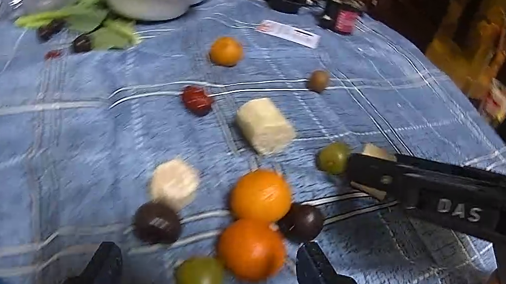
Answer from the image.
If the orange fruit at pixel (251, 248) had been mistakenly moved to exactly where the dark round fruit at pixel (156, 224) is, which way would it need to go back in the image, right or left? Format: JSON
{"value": "right"}
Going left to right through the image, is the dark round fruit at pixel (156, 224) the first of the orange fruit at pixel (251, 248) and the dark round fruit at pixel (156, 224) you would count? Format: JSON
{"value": "yes"}
